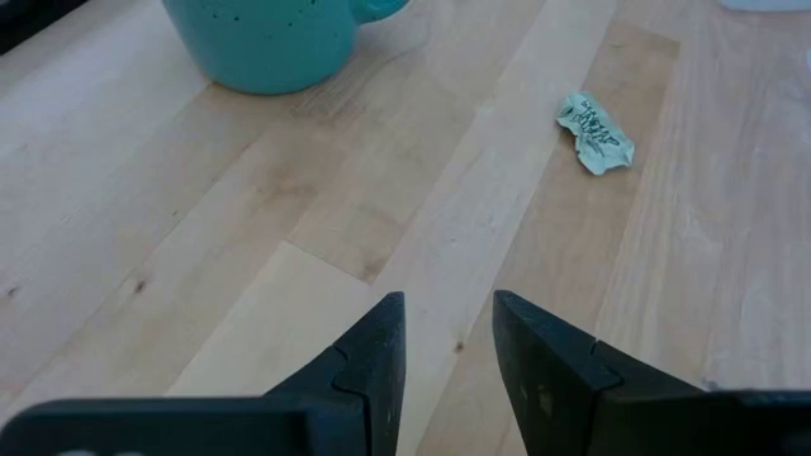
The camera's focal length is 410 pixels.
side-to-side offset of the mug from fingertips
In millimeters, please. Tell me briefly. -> Best guess: 78 millimeters to the left.
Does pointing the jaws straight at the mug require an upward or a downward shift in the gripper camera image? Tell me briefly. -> In the picture, up.
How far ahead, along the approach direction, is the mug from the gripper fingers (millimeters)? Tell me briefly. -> Estimated 120 millimeters.
